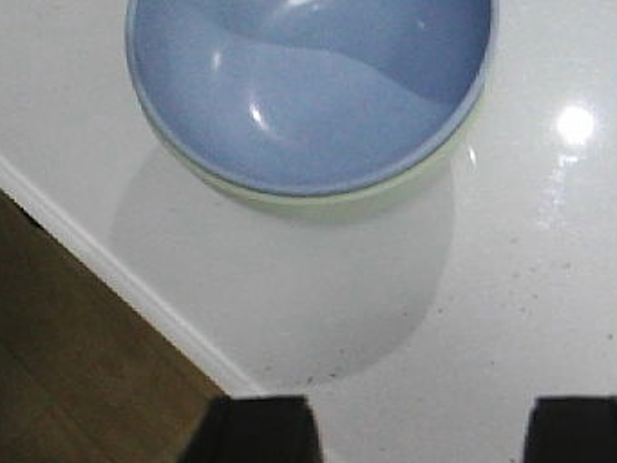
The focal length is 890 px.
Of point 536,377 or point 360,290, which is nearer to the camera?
point 536,377

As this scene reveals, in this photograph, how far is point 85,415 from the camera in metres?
1.116

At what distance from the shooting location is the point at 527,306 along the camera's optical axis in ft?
1.122

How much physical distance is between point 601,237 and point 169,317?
0.577 ft

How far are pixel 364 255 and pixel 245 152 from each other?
6.3cm

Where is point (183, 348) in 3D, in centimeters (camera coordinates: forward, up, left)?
(35.7, -4.6, 4.8)

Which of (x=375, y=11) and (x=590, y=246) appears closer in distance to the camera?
(x=590, y=246)

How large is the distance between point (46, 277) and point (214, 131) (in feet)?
2.954

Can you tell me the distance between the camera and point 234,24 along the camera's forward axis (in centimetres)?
37.0

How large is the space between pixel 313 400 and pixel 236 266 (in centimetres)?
6.4

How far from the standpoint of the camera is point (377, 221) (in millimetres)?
365

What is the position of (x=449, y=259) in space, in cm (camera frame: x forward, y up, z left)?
(35.4, -1.1, -5.7)

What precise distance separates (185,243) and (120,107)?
0.244ft

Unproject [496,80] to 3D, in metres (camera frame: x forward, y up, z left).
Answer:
(0.387, 0.067, -0.083)

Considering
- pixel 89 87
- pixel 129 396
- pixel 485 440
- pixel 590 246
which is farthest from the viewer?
pixel 129 396

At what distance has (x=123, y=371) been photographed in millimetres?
1134

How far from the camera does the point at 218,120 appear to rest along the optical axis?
0.361 meters

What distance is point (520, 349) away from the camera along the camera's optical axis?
0.335m

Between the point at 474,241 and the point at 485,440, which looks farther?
the point at 474,241

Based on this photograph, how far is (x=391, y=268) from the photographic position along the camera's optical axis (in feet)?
1.166

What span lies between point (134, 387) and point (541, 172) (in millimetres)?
846

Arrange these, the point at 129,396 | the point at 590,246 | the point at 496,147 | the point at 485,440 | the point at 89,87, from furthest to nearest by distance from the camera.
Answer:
the point at 129,396
the point at 89,87
the point at 496,147
the point at 590,246
the point at 485,440

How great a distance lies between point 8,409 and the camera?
1.132m
